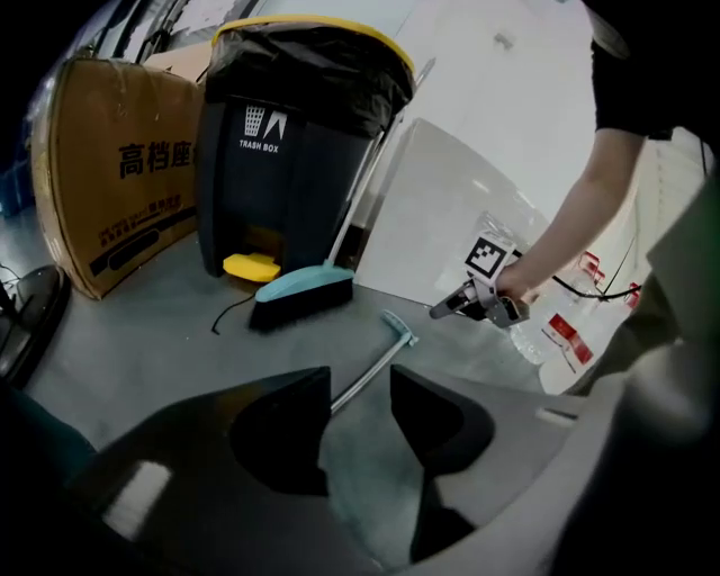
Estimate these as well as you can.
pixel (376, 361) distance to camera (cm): 33.4
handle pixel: (380, 362)
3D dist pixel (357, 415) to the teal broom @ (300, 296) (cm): 23.3
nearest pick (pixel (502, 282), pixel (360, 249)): pixel (502, 282)
